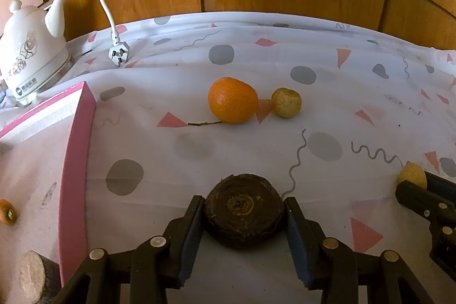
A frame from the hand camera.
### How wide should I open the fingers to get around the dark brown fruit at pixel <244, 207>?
approx. 1.6 in

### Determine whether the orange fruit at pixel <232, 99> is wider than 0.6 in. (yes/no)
yes

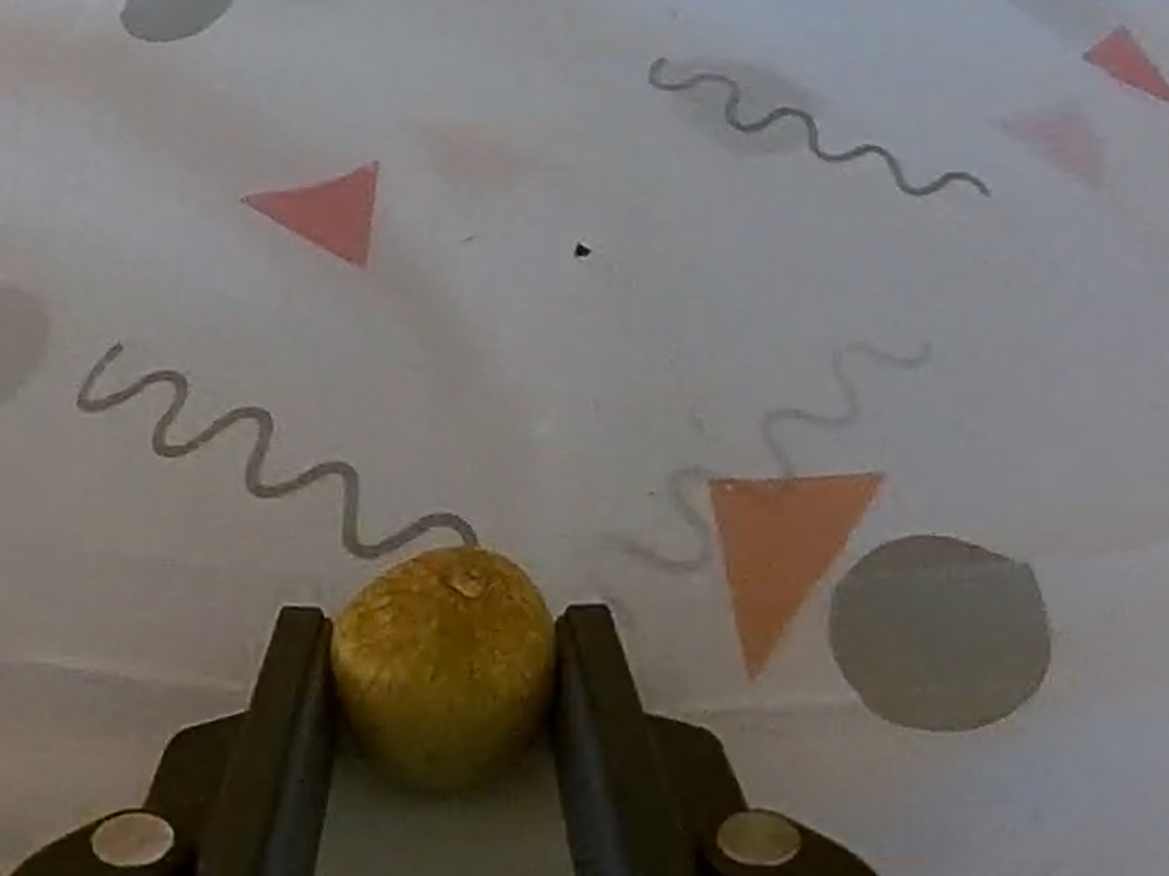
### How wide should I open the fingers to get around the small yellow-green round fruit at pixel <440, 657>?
approx. 0.9 in

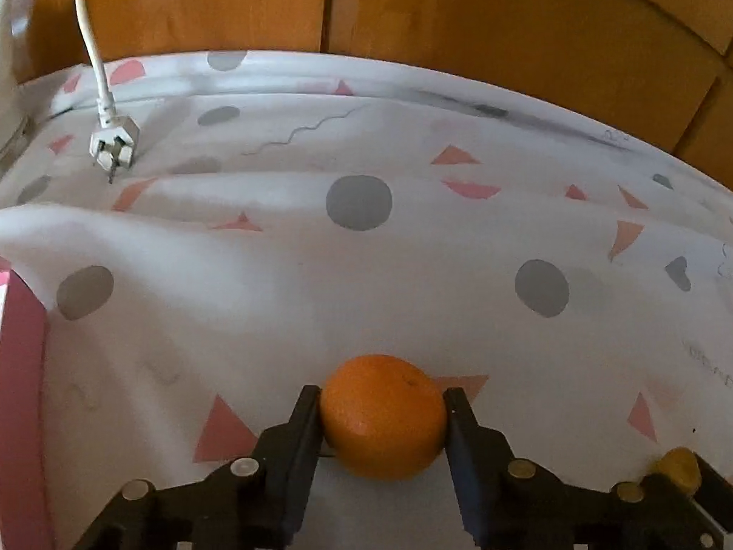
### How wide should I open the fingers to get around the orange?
approx. 1.4 in

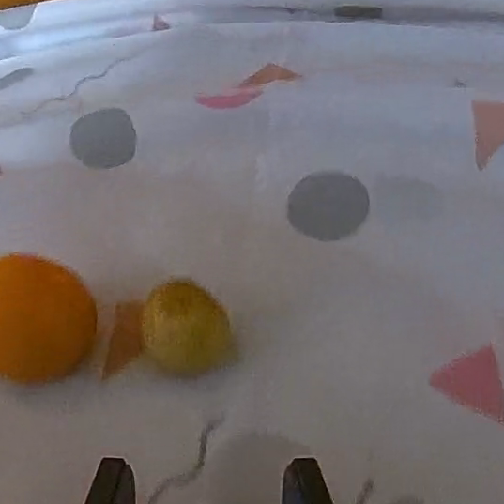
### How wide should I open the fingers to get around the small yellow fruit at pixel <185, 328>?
approx. 0.9 in

